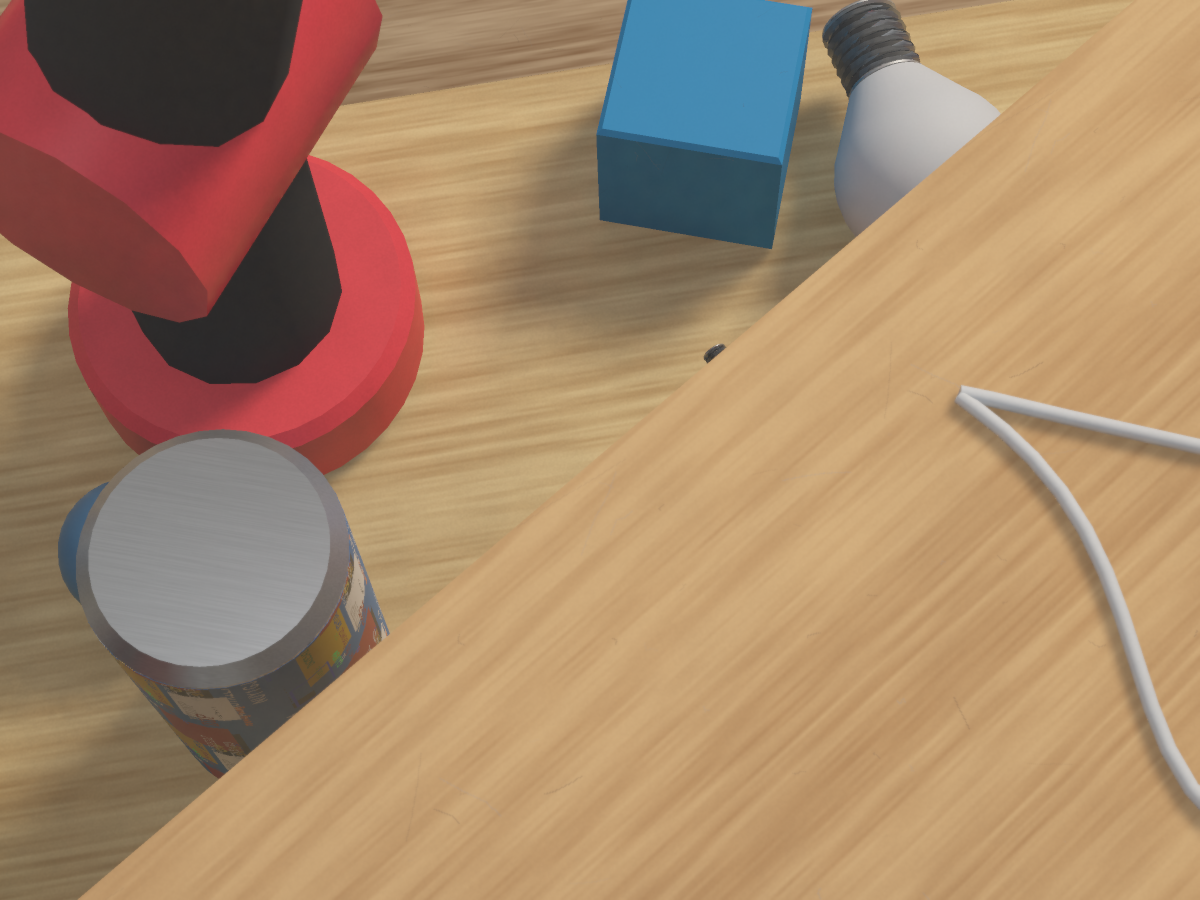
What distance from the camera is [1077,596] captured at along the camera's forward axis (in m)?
0.414

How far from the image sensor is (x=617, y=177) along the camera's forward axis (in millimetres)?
641

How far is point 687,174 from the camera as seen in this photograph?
0.631 metres

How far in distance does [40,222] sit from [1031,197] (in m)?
0.238

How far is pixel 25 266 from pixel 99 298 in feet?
0.188

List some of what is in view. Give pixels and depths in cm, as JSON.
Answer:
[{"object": "block", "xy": [702, 117], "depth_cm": 62.0}]

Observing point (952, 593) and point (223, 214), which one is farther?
point (223, 214)

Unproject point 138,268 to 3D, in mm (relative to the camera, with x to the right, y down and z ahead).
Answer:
(-112, -44, 508)

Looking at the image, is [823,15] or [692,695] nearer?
[692,695]

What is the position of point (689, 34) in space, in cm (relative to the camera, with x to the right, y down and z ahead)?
(2.7, -12.5, 63.1)

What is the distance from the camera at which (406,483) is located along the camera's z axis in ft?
2.092

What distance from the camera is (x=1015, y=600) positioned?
41.4 centimetres

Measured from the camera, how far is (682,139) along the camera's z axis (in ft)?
2.025

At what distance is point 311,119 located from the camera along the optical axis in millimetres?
514

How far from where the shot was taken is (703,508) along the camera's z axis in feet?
1.386

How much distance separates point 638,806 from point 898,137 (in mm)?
282

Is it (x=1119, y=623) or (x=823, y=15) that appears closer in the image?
(x=1119, y=623)

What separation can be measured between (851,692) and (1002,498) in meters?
0.051
